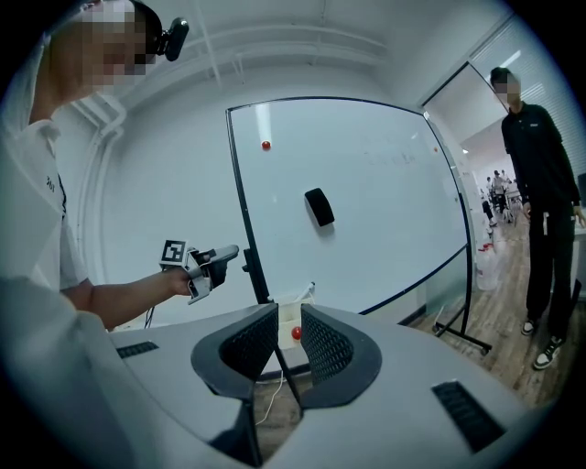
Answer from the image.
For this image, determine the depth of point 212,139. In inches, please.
39.2 in
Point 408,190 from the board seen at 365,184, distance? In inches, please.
9.1 in
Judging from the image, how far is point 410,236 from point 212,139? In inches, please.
62.5 in
